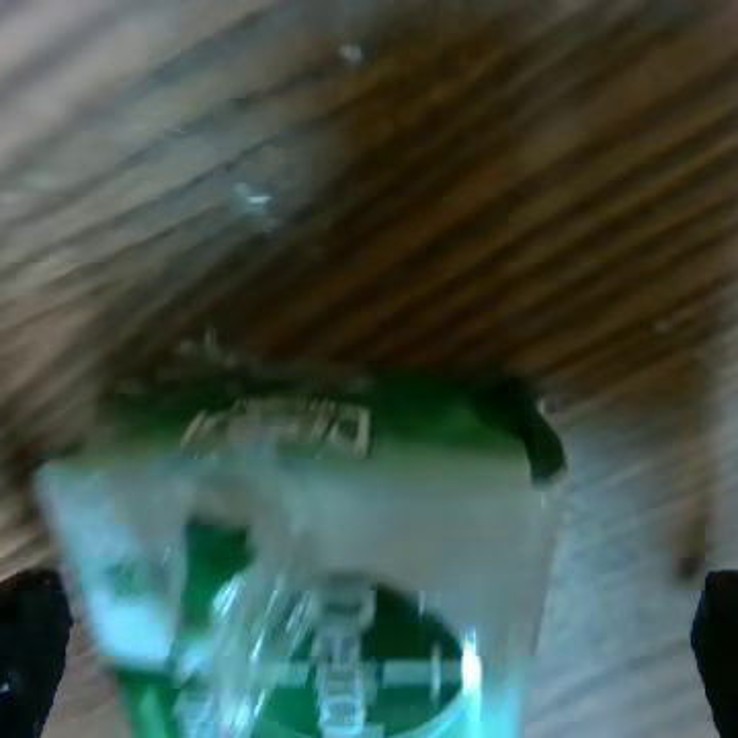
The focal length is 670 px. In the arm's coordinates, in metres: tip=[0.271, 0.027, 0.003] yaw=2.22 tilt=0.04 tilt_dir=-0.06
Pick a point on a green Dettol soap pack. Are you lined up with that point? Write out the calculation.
Green Dettol soap pack: at (302, 515)
Spot straight below the gripper: (369, 610)
Gap right in the picture ≈ -0.006 m
Gap up in the picture ≈ 0.028 m
Picture right, in the arm's axes = (cos(yaw), sin(yaw)) = (cos(2.22), sin(2.22)) = (-0.605, 0.797)
Picture up, in the arm's axes = (-sin(yaw), cos(yaw)) = (-0.797, -0.605)
Move = gap right × picture right + gap up × picture up = -0.006 × (-0.605, 0.797) + 0.028 × (-0.797, -0.605) = (-0.019, -0.022) m
New position = tip + move = (0.271, 0.027) + (-0.019, -0.022) = (0.252, 0.005) m
Distance to move = √((-0.019)² + (-0.022)²) = 0.029 m
Lined up (within 0.02 m)? 0.029 ≥ 0.02, so no
